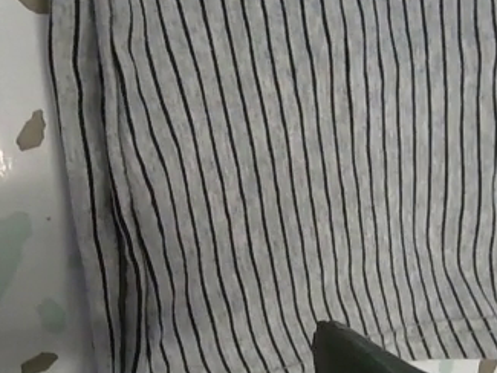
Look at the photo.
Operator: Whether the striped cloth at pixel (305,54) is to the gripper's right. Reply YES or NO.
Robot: YES.
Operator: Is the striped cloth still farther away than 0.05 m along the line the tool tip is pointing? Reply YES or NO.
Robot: YES.
